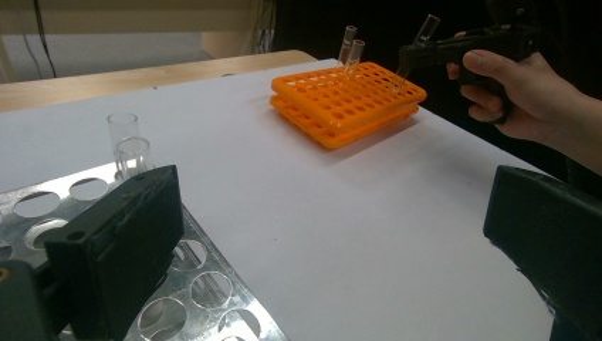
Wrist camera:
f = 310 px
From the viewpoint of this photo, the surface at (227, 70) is 56.1 centimetres away.
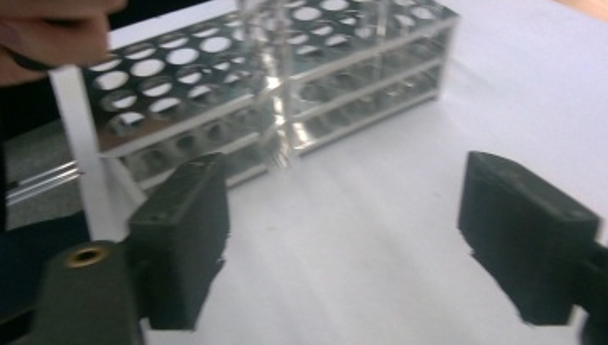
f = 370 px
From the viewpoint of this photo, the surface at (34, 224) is 32.2 centimetres away.
